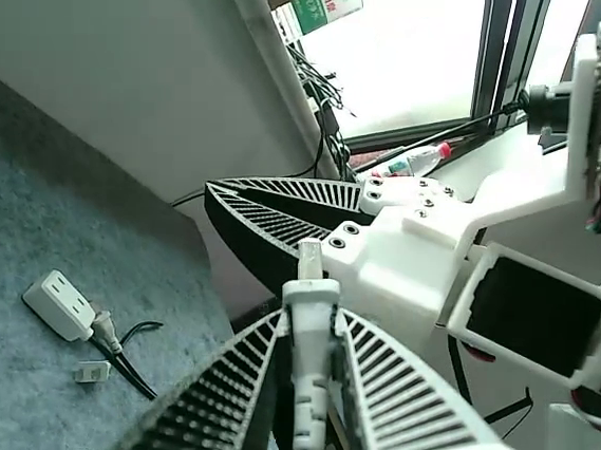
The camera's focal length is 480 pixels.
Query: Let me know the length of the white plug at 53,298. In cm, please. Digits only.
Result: 5.7
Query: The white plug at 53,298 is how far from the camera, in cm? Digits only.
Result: 35.6
